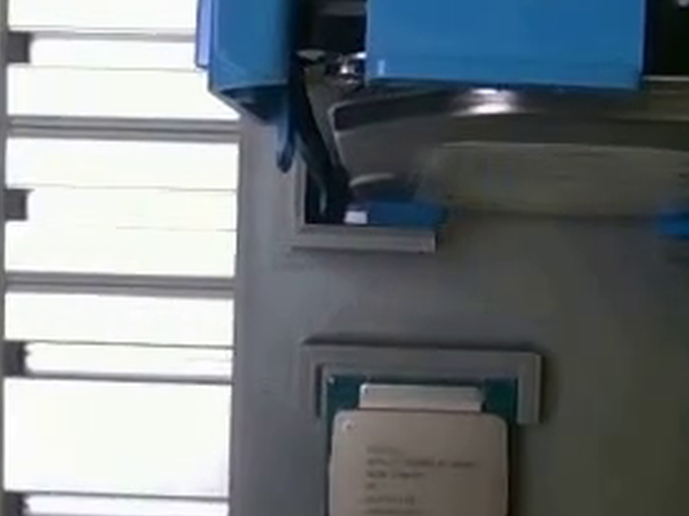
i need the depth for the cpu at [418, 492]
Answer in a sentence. The cpu at [418, 492] is at a depth of 233 mm.
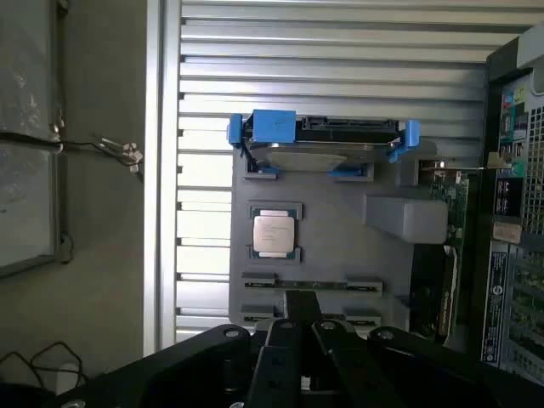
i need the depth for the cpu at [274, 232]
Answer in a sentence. The cpu at [274, 232] is at a depth of 346 mm.
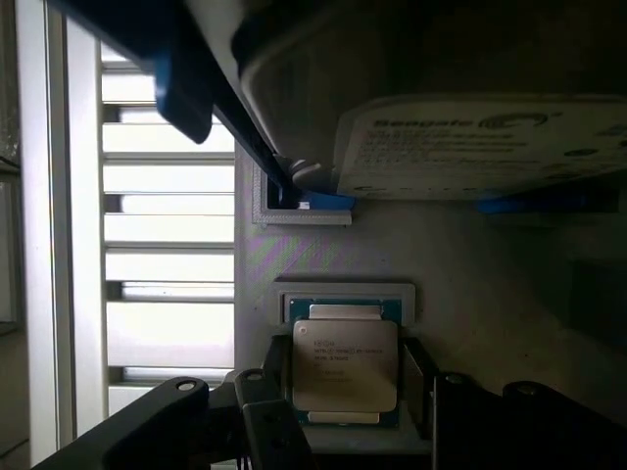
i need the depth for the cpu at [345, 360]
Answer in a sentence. The cpu at [345, 360] is at a depth of 147 mm.
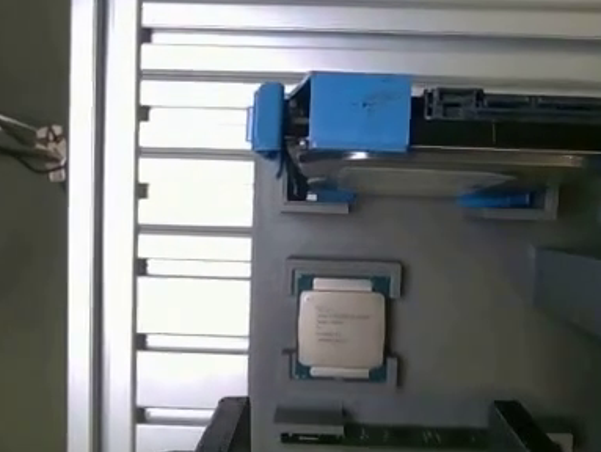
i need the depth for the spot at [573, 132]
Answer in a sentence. The spot at [573, 132] is at a depth of 162 mm.
